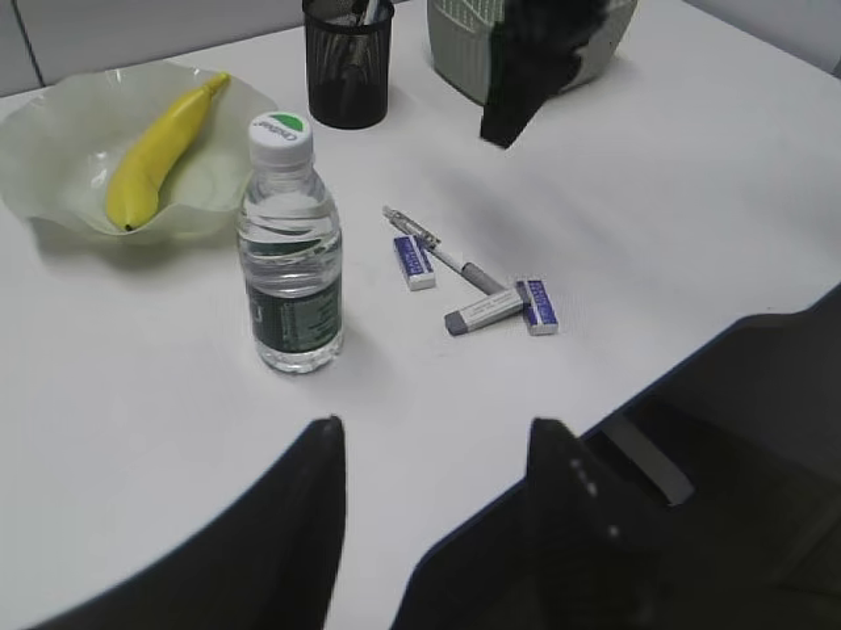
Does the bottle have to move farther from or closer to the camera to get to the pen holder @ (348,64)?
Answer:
farther
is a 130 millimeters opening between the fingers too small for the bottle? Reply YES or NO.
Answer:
NO
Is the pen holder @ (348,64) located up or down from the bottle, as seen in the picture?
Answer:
up
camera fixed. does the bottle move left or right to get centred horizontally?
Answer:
right
